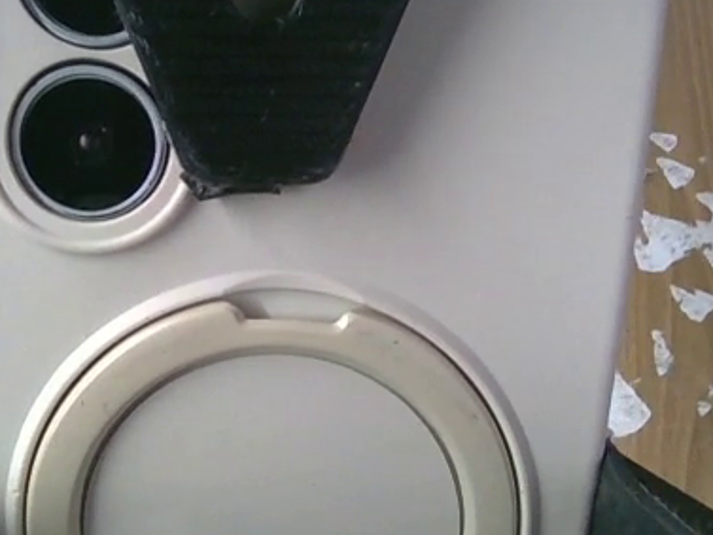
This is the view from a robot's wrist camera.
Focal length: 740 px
quick q: the spot at 628,316 under 29 inches from the cam?
Yes.
Give me the depth of the spot at 231,182.
Its depth is about 2.8 inches.
Quick check: how far is the spot at 231,182 from the spot at 664,500?
About 2.1 inches apart.
